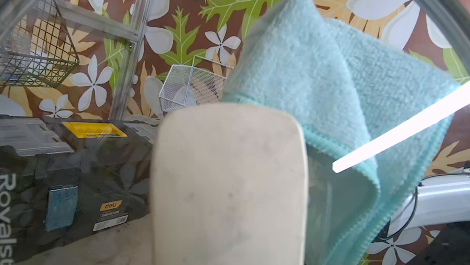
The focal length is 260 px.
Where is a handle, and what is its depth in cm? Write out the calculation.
Pixel: (228, 213)
Edges: (153, 248), (304, 248)
Span in pixels = 304 - 153 = 151 px
True span ≈ 3.8 cm
Depth = focal length · true span / span in pixels = 260 · 3.8 / 151 = 6.5 cm
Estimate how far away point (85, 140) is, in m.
0.512
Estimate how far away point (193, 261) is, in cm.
6.3
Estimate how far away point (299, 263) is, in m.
0.066
